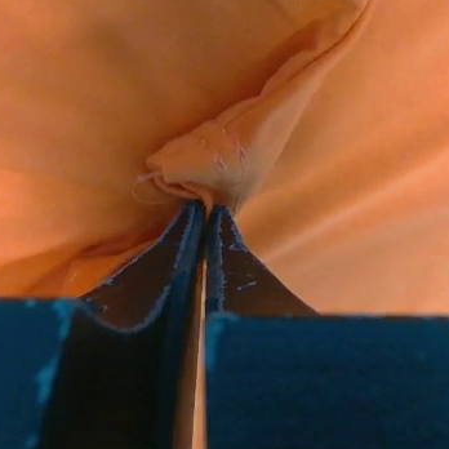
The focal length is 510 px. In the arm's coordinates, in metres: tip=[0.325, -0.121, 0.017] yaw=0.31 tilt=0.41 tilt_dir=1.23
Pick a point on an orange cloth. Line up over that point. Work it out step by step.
Orange cloth: pixel (369, 48)
Spot straight below the gripper: (204, 201)
Offset right in the image ≈ 0.047 m
Offset up in the image ≈ 0.046 m
Image right, in the arm's axes = (cos(yaw), sin(yaw)) = (cos(0.31), sin(0.31)) = (0.952, 0.305)
Image up, in the arm's axes = (-sin(yaw), cos(yaw)) = (-0.305, 0.952)
Move = offset right × image right + offset up × image up = 0.047 × (0.952, 0.305) + 0.046 × (-0.305, 0.952) = (0.031, 0.058) m
New position = tip + move = (0.325, -0.121) + (0.031, 0.058) = (0.356, -0.063) m
Distance to move = √(0.031² + 0.058²) = 0.066 m
Already lined up (within 0.02 m)? 0.066 ≥ 0.02, so no
